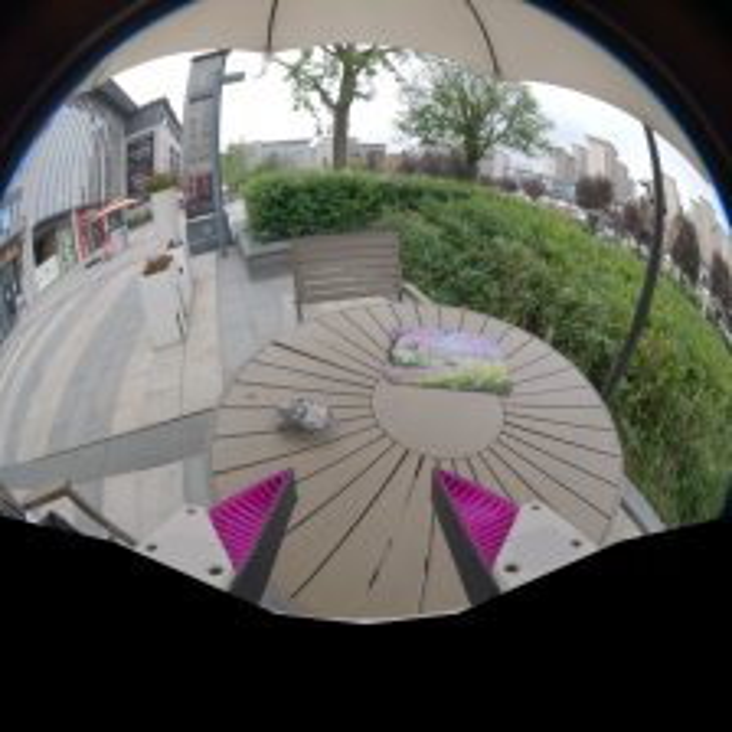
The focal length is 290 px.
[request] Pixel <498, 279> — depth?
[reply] 2.080 m
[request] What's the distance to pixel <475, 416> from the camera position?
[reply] 0.485 m
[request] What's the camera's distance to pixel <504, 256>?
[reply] 1.989 m
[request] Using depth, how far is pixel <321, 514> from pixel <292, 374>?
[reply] 0.311 m
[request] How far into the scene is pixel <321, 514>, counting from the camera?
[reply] 0.338 m
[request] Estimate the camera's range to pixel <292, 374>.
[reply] 0.575 m
